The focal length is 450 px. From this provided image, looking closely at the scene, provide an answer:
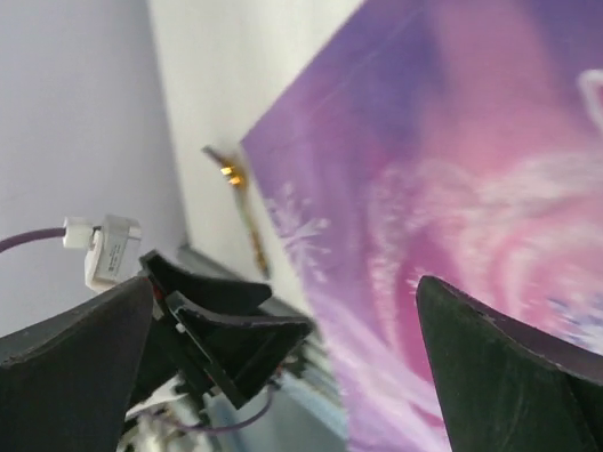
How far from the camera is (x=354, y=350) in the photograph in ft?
1.640

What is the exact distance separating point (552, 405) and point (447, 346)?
0.047 m

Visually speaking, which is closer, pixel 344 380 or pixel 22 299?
pixel 344 380

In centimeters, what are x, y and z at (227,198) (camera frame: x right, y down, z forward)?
(-10.5, -4.0, 63.5)

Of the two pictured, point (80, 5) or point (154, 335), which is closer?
point (154, 335)

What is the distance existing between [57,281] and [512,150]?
2.500ft

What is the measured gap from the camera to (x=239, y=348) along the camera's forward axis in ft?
1.099

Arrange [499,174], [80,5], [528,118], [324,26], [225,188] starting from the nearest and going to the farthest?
[528,118]
[499,174]
[324,26]
[225,188]
[80,5]

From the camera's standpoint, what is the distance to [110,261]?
0.306 meters

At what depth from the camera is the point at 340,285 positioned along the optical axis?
482mm

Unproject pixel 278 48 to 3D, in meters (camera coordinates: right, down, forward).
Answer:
(-0.024, -0.181, 0.453)

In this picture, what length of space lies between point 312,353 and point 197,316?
29.7 centimetres

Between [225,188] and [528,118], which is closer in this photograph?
[528,118]

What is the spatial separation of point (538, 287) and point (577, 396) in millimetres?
271

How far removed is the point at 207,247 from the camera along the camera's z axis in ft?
2.434

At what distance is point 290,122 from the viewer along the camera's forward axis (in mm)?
469

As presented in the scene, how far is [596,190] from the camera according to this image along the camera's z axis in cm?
26.1

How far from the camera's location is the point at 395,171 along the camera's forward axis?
37.6cm

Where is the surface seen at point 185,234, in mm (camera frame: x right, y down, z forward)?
(-209, 15, 803)

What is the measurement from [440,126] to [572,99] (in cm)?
9.1

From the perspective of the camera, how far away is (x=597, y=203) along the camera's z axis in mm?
262

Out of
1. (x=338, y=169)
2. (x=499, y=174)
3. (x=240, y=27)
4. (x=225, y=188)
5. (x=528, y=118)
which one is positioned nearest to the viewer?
(x=528, y=118)

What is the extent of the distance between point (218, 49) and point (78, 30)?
1.047 feet
